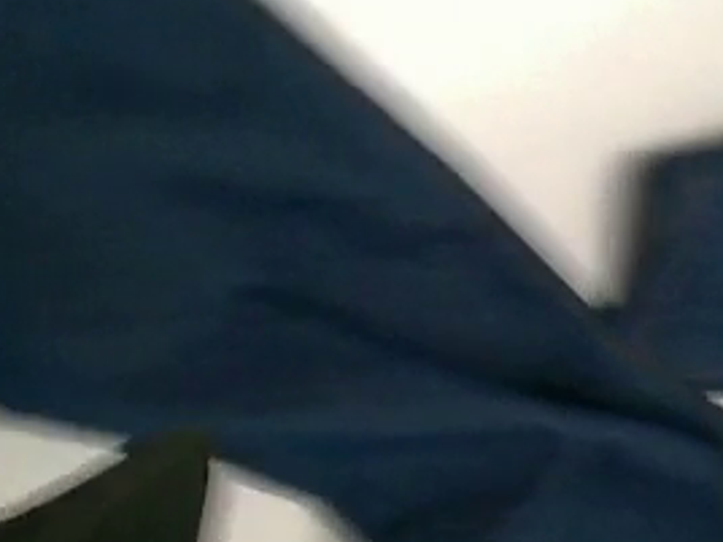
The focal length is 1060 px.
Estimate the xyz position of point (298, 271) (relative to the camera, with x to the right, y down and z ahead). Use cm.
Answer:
(-1.9, 0.0, 34.5)

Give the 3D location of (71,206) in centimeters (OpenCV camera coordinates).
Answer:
(-8.2, -1.8, 31.8)

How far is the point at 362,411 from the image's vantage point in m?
0.374

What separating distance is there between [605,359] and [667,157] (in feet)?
0.263

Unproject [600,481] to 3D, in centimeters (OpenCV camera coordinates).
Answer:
(9.8, 8.6, 42.1)

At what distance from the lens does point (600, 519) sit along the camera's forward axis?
430 millimetres

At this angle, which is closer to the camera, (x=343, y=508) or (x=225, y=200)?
(x=225, y=200)

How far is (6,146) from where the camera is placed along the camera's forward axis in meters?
0.308

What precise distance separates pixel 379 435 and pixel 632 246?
115 mm

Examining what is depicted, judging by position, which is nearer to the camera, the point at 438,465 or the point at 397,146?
the point at 397,146

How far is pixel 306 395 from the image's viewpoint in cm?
36.4

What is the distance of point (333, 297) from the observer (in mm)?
352

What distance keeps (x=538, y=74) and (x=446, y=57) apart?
0.033 m

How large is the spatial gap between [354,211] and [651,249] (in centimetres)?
11.8

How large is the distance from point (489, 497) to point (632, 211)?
0.124 m

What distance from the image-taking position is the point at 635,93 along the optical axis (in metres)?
0.359

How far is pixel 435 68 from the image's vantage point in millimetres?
334

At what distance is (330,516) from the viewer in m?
0.388

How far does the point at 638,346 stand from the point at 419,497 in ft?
0.333

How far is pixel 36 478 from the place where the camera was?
1.144ft
